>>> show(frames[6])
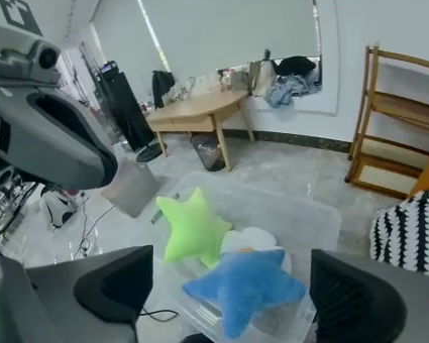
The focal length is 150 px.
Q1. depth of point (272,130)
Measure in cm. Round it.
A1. 113 cm

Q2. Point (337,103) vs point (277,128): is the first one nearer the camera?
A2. Yes

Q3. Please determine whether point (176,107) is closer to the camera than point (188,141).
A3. Yes

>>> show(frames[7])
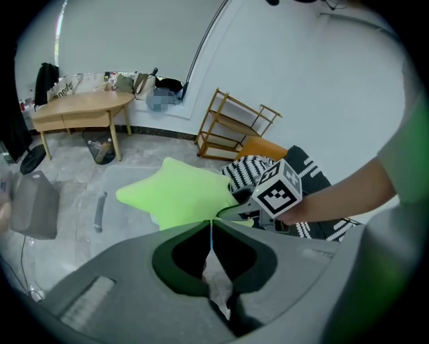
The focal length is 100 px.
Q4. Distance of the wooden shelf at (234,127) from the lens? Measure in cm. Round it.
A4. 91 cm

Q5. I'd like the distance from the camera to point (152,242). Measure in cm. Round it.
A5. 6 cm

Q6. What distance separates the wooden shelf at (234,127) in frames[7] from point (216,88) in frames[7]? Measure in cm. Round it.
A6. 45 cm

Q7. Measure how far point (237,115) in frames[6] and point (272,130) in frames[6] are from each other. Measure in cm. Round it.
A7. 32 cm

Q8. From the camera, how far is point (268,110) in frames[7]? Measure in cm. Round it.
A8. 107 cm

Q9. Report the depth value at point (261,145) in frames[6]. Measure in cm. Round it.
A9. 119 cm

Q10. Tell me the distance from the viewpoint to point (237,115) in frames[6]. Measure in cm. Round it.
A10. 124 cm

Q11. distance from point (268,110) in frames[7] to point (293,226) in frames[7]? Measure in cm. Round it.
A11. 128 cm

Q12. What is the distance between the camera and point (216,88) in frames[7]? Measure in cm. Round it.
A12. 83 cm

